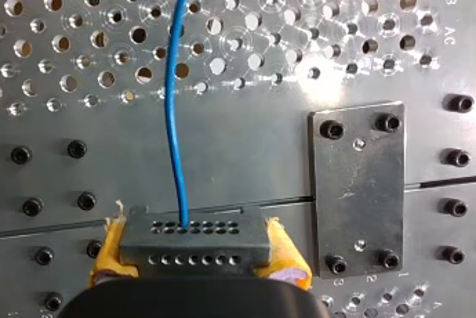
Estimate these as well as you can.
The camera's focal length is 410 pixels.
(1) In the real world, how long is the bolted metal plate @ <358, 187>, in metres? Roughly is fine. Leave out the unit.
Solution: 0.10
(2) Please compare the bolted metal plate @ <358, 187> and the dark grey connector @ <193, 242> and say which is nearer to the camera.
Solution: dark grey connector
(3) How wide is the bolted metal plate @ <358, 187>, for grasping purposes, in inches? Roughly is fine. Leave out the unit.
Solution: 2
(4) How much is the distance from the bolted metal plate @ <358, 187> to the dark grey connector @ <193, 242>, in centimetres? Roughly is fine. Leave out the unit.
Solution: 16
